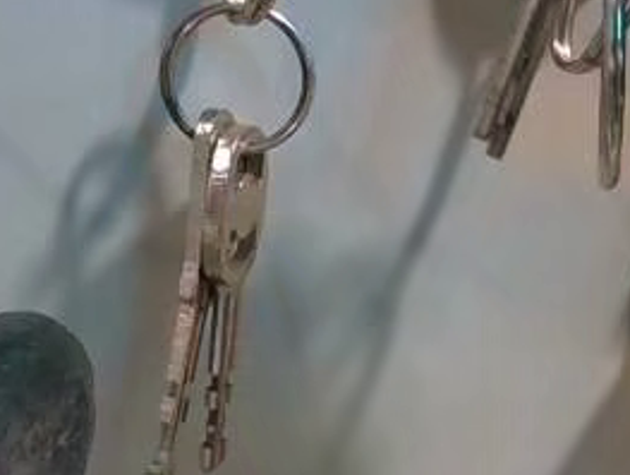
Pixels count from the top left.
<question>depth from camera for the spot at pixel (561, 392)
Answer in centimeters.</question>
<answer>~21.1cm</answer>
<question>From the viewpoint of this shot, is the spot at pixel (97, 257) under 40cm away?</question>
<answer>Yes</answer>
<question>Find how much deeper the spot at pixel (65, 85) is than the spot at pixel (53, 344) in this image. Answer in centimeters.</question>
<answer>~5.6cm</answer>
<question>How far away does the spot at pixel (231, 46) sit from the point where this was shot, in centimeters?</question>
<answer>~15.9cm</answer>
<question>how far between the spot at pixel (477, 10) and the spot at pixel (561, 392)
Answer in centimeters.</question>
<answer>~8.5cm</answer>
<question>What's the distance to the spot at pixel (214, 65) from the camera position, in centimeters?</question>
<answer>~15.9cm</answer>
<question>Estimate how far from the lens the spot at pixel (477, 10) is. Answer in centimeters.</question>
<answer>~17.7cm</answer>
